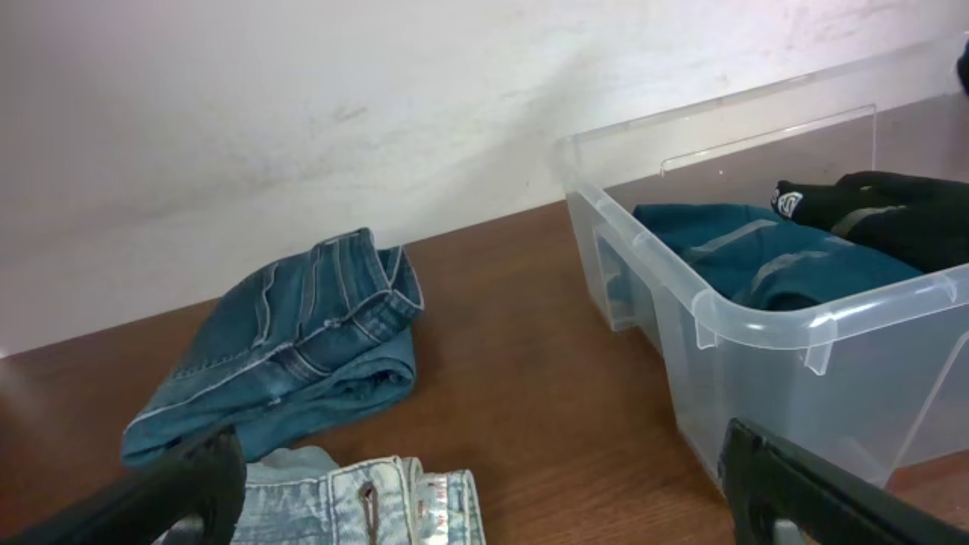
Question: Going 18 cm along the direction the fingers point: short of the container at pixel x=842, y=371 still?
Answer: No

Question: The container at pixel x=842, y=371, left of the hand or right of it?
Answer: Right, judging by the image.

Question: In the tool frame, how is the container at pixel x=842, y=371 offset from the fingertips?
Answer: The gripper should go 13.5 cm to the right, 4.1 cm down and 7.8 cm forward.

